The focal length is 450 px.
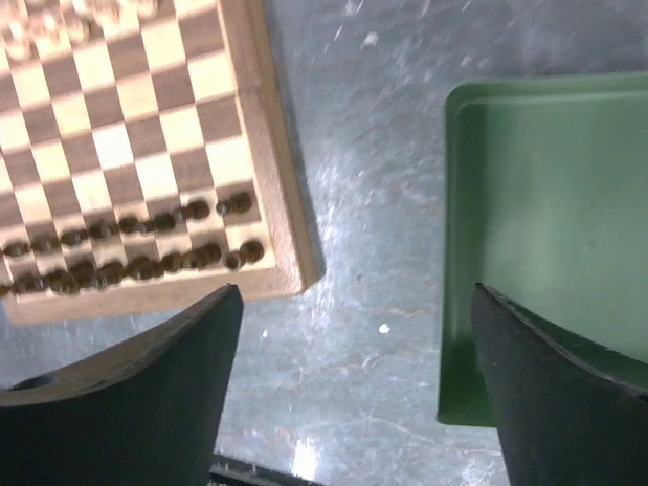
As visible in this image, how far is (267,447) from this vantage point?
39.0cm

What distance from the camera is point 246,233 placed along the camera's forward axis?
32.7 cm

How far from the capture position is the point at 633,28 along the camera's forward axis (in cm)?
24.7

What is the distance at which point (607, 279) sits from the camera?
0.28 m

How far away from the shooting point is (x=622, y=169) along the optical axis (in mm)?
262

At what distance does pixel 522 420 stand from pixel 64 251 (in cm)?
38.3

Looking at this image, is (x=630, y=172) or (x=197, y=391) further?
(x=630, y=172)

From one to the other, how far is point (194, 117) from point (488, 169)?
20.4 cm

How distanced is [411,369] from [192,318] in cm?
24.9

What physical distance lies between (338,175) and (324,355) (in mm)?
140

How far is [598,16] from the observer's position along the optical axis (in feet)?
0.83

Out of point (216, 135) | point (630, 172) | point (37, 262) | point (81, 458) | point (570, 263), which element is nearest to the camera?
point (81, 458)

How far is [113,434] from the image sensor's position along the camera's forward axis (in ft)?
0.25

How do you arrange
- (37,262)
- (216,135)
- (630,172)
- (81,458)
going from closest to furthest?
(81,458) < (630,172) < (216,135) < (37,262)

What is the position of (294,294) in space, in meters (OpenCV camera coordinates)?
(-0.020, 0.037, 0.325)

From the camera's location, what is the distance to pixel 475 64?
0.28m

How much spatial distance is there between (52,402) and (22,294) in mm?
409

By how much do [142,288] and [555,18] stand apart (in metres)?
0.35

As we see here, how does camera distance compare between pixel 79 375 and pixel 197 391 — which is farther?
pixel 197 391

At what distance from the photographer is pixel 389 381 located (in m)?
0.34

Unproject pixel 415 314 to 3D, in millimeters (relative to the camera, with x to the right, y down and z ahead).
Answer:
(67, 52, 323)

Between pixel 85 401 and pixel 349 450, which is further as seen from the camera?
pixel 349 450

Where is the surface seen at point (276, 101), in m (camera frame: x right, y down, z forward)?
(-0.032, -0.099, 0.316)
